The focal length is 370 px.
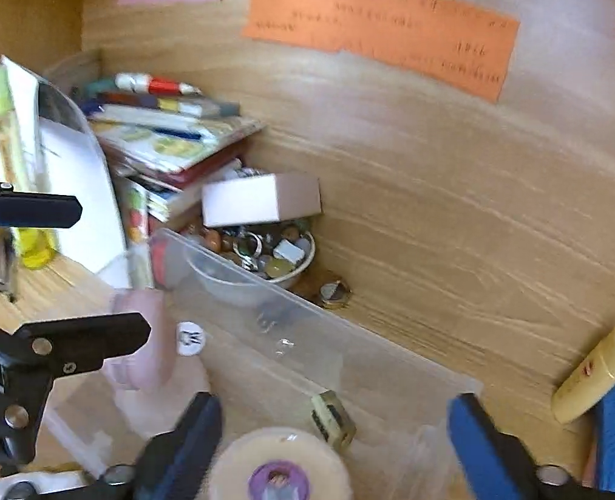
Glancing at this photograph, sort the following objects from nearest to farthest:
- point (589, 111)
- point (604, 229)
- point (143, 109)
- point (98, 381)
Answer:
point (589, 111)
point (604, 229)
point (98, 381)
point (143, 109)

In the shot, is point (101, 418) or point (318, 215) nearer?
point (101, 418)

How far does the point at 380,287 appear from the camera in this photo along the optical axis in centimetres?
34.0

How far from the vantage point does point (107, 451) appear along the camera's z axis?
0.663 ft

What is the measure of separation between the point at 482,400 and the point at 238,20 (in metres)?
0.39

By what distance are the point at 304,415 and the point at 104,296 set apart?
17.0 cm

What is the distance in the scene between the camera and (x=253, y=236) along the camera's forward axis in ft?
0.97

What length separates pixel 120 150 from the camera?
25.2 centimetres

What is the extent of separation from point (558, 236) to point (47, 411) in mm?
355

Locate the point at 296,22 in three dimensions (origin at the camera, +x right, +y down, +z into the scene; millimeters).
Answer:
(-12, -183, 259)

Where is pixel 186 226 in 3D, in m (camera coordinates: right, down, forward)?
(-0.100, -0.021, 0.300)

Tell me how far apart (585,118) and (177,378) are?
0.33 meters

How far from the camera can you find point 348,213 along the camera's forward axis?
1.060 feet

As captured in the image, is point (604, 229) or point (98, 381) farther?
point (98, 381)

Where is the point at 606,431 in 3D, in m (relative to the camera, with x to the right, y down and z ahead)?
(0.232, 0.131, 0.195)

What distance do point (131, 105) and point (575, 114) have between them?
1.174 feet

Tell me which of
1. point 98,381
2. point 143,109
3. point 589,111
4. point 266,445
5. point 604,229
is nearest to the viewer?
point 266,445

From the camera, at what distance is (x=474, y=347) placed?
1.045 feet

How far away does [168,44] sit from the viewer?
32.0cm

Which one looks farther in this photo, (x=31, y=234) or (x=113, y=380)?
(x=31, y=234)

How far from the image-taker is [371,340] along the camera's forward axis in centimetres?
21.6

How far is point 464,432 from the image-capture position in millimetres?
90

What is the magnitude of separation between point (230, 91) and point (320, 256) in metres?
0.18
